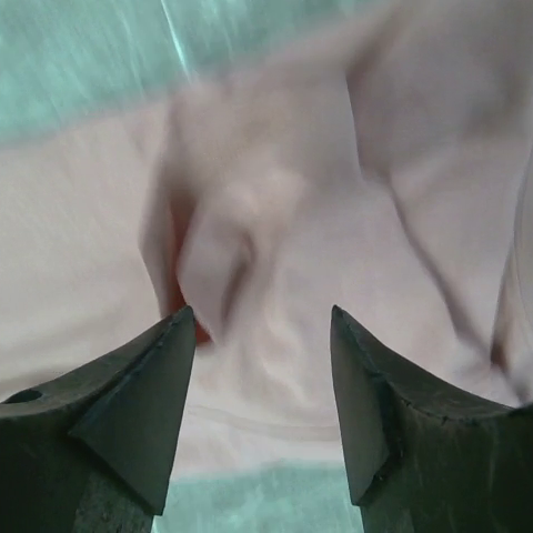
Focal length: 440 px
How far is the cloth at (376, 171) beyond where the jaws currently end, along the gripper axis? I need it in millimeters.
about 86 millimeters

Estimate the left/right move needed to align the gripper with the cloth at (376, 171). I need it in millimeters.
right: 52 millimeters

